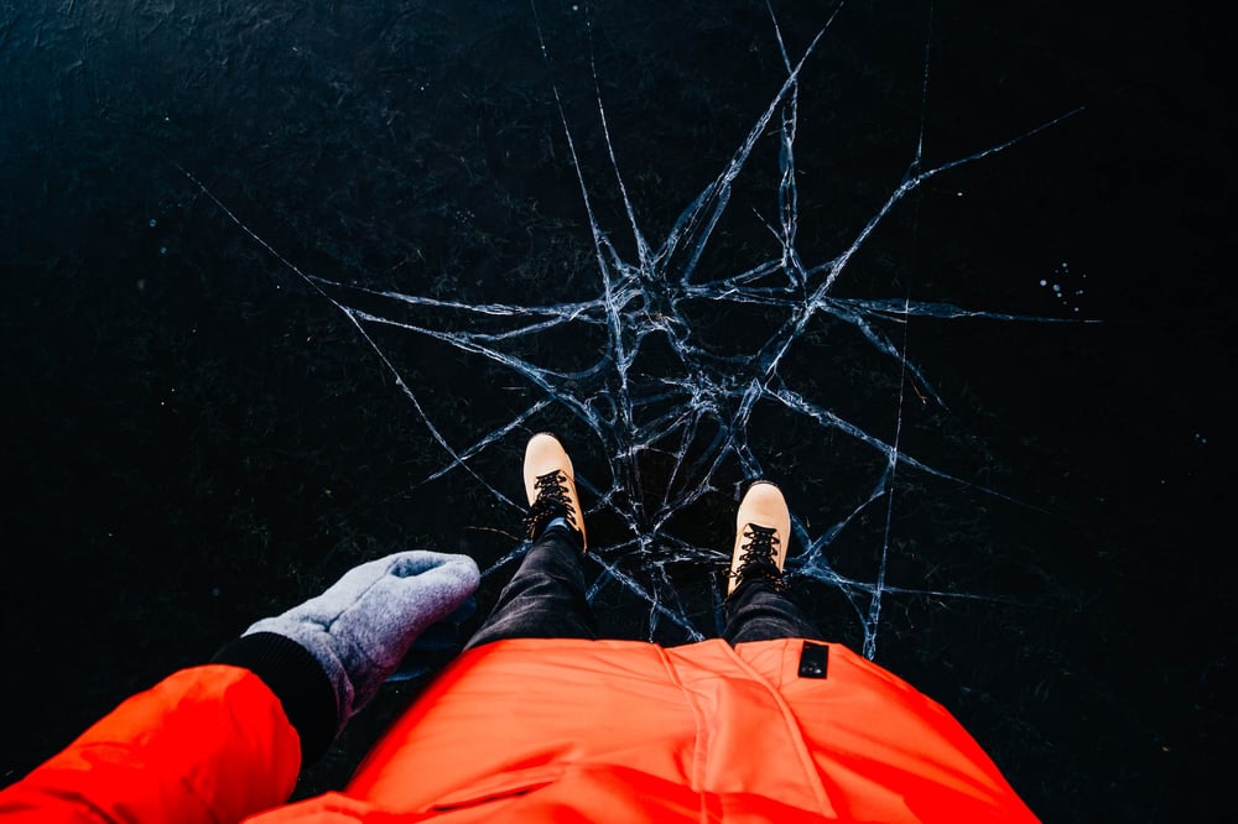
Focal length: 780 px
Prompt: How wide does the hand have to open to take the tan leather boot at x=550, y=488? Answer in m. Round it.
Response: 0.1 m

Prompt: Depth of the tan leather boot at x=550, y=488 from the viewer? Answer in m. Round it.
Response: 1.4 m

